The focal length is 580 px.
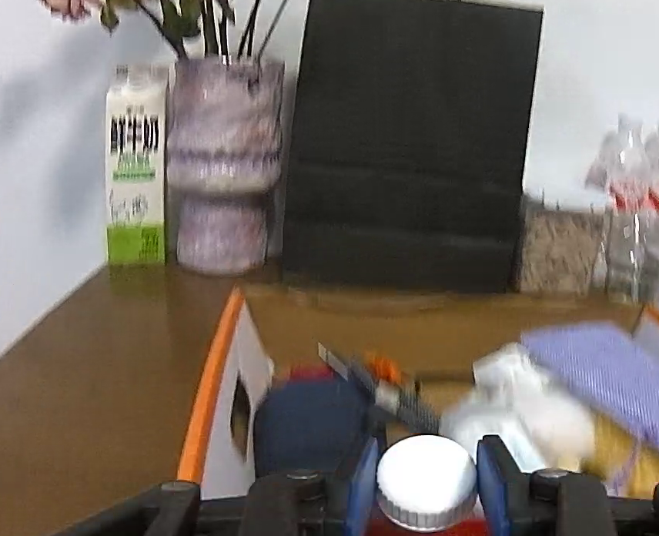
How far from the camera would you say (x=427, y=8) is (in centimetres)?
56.7

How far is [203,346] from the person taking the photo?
48.6 centimetres

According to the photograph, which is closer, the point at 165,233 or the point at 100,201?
the point at 165,233

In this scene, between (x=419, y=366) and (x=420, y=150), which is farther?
(x=420, y=150)

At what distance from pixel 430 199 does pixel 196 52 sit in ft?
1.02

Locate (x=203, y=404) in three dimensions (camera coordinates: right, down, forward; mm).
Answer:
(-60, 62, 260)

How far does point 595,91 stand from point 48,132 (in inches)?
29.50

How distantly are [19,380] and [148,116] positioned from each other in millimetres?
343

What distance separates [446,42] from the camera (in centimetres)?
57.3

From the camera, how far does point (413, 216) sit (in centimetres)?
62.4

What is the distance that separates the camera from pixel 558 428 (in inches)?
11.61

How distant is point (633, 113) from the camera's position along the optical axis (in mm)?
672

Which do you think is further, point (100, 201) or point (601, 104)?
point (100, 201)

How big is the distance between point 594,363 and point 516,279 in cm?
33.3

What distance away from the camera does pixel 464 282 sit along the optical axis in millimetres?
636

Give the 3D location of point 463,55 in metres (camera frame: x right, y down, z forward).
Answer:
(0.135, -0.229, 0.573)

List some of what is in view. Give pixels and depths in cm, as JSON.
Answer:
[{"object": "navy pouch", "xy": [311, 420], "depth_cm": 30.0}, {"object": "white ribbed bottle cap", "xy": [426, 482], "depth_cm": 12.1}, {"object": "milk carton", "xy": [135, 162], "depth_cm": 64.3}, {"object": "red cardboard box", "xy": [219, 378], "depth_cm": 29.6}, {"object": "black paper bag", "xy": [411, 139], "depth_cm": 60.4}]

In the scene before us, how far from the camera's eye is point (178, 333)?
506 millimetres
